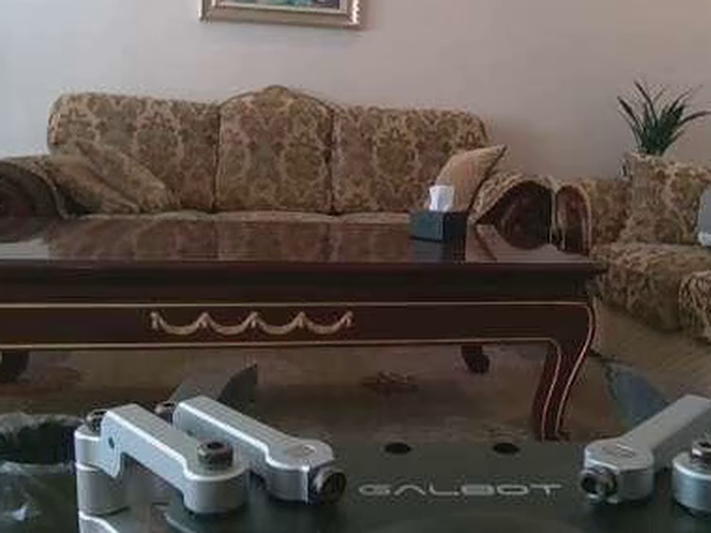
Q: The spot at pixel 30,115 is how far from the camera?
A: 3.54 m.
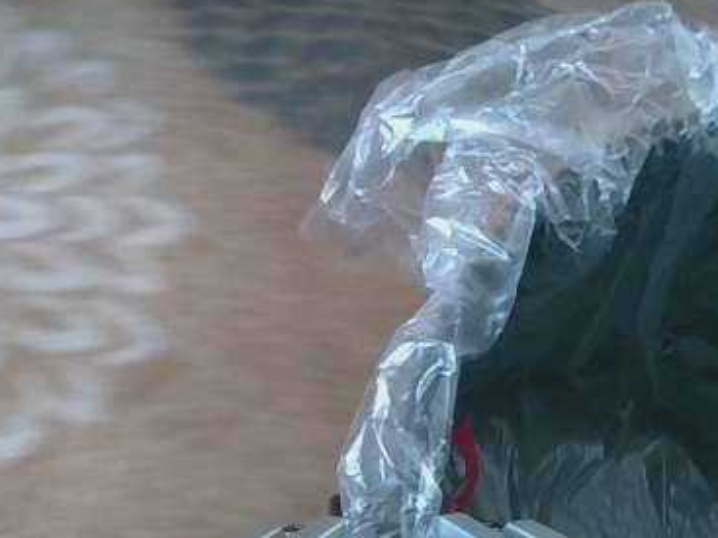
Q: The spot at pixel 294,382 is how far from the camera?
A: 0.50 m.
